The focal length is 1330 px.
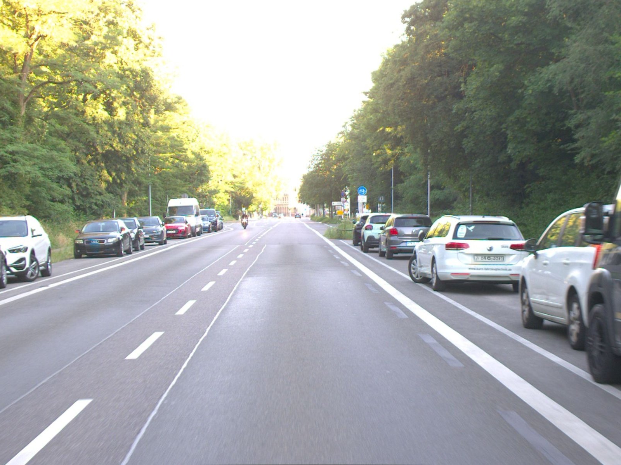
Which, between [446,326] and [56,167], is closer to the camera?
[446,326]

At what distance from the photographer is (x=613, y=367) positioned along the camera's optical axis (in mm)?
11677

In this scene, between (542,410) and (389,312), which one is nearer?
(542,410)

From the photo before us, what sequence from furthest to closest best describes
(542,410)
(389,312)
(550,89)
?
(550,89), (389,312), (542,410)

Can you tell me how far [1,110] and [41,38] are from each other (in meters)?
4.43

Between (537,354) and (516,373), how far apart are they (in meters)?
1.87

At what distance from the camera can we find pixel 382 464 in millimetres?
8206

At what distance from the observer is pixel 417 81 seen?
183ft

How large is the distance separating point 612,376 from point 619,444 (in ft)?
8.76

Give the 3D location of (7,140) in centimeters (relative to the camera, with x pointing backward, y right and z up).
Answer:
(-6810, -1555, 467)

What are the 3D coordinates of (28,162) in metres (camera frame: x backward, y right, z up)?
(-67.37, -14.32, 3.54)

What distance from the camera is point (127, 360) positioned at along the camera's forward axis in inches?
539

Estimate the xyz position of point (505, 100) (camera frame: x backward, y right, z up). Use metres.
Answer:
(-45.51, 6.69, 4.50)

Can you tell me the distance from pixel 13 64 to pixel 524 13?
39.5m

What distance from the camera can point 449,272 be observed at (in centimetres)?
2498

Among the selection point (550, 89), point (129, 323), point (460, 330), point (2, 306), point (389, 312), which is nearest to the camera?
point (460, 330)

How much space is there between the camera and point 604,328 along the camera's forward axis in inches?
466

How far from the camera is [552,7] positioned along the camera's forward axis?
140ft

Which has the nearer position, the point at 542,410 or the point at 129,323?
the point at 542,410

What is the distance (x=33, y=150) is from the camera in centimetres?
6791

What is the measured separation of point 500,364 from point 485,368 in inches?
18.2

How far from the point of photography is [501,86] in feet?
146

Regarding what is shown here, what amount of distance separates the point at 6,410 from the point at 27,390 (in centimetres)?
118
